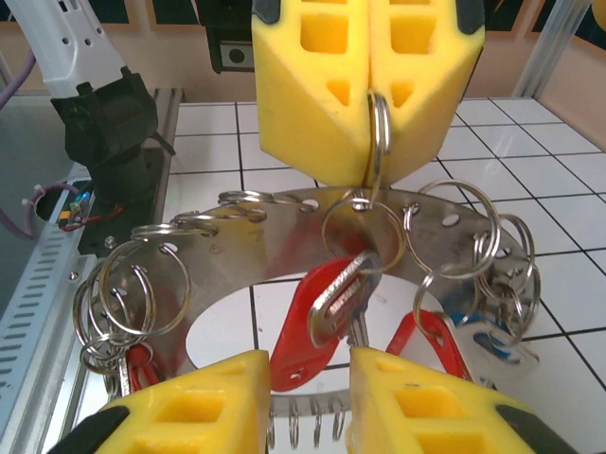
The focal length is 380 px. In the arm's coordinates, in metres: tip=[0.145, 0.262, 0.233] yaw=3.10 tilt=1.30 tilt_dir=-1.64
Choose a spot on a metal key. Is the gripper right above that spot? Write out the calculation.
Metal key: at (337, 311)
Spot straight below the gripper: (311, 368)
Error right in the image ≈ 0.006 m
Error up in the image ≈ 0.008 m
Image right, in the arm's axes = (cos(yaw), sin(yaw)) = (cos(3.10), sin(3.10)) = (-0.999, 0.042)
Image up, in the arm's axes = (-sin(yaw), cos(yaw)) = (-0.042, -0.999)
Move = error right × image right + error up × image up = 0.006 × (-0.999, 0.042) + 0.008 × (-0.042, -0.999) = (-0.006, -0.008) m
New position = tip + move = (0.145, 0.262) + (-0.006, -0.008) = (0.139, 0.254) m
Distance to move = √((-0.006)² + (-0.008)²) = 0.010 m
Lined up (within 0.02 m)? 0.010 < 0.02, so yes
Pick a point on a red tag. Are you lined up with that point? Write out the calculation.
Red tag: at (297, 361)
Spot straight below the gripper: (311, 368)
Error right in the image ≈ -0.003 m
Error up in the image ≈ 0.005 m
Image right, in the arm's axes = (cos(yaw), sin(yaw)) = (cos(3.10), sin(3.10)) = (-0.999, 0.042)
Image up, in the arm's axes = (-sin(yaw), cos(yaw)) = (-0.042, -0.999)
Move = error right × image right + error up × image up = -0.003 × (-0.999, 0.042) + 0.005 × (-0.042, -0.999) = (0.003, -0.005) m
New position = tip + move = (0.145, 0.262) + (0.003, -0.005) = (0.148, 0.257) m
Distance to move = √(0.003² + (-0.005)²) = 0.006 m
Lined up (within 0.02 m)? 0.006 < 0.02, so yes
